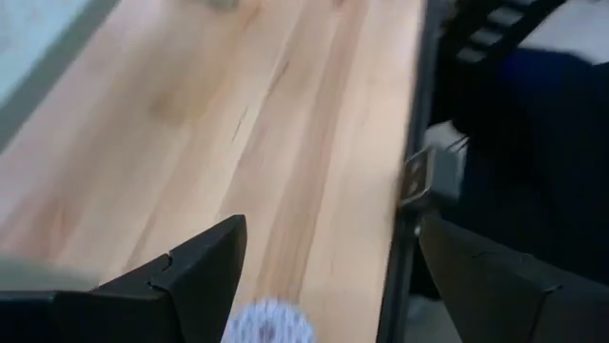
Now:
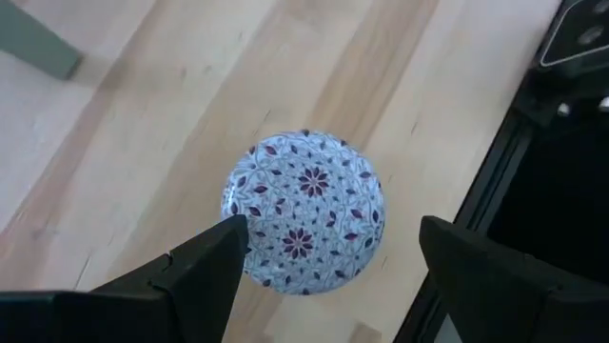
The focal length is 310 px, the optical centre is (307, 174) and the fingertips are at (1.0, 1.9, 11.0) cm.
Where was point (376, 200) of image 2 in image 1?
[307, 333]
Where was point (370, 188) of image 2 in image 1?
[301, 325]
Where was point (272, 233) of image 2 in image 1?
out of view
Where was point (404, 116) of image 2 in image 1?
[322, 259]
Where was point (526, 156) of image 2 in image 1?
[413, 264]
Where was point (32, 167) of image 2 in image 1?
out of view
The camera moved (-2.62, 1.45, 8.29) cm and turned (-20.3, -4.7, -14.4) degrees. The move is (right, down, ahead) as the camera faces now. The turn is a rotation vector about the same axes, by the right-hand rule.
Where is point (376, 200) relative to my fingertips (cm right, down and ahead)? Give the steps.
In image 1: (307, 333)
Lens distortion: small
Corrected for the turn = (307, 333) rotated by (20.3, 4.7, 14.4) degrees = (309, 211)
Disparity in x = 309 - 376 = -67 px
Pixels from centre = 309 - 307 = 2 px
Depth = (focal length · move right - pixels from centre · move ahead) / disparity = (310 · (-2.62) - 2 · 8.29) / (-67) = (-812.2 - 16.58) / (-67) = -828.78 / (-67) = 12.4 cm
Right of the camera = (x - centre x) · depth / focal length = (376 - 307) · 12.4 / 310 = 2.8 cm
Down from the camera = (y - centre y) · depth / focal length = (200 - 174) · 12.4 / 310 = 1.0 cm
Offset = (right, down, depth) - fingertips = (2.8, 1.0, 12.4) - (1.0, 1.9, 11.0) = (1.8, -0.9, 1.4) cm
Is that point where the fingertips would close? no
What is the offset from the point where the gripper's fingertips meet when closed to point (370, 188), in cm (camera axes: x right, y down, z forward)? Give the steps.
In image 1: (301, 325)
Lens distortion: small
Corrected for the turn = (301, 325) rotated by (20.3, 4.7, 14.4) degrees = (305, 203)
Disparity in x = 305 - 370 = -65 px
Pixels from centre = 305 - 307 = -2 px
Depth = (focal length · move right - pixels from centre · move ahead) / disparity = (310 · (-2.62) - (-2) · 8.29) / (-65) = (-812.2 - (-16.58)) / (-65) = -795.62 / (-65) = 12.2 cm
Right of the camera = (x - centre x) · depth / focal length = (370 - 307) · 12.2 / 310 = 2.5 cm
Down from the camera = (y - centre y) · depth / focal length = (188 - 174) · 12.2 / 310 = 0.6 cm
Offset = (right, down, depth) - fingertips = (2.5, 0.6, 12.2) - (1.0, 1.9, 11.0) = (1.5, -1.3, 1.2) cm
Is that point where the fingertips would close? no
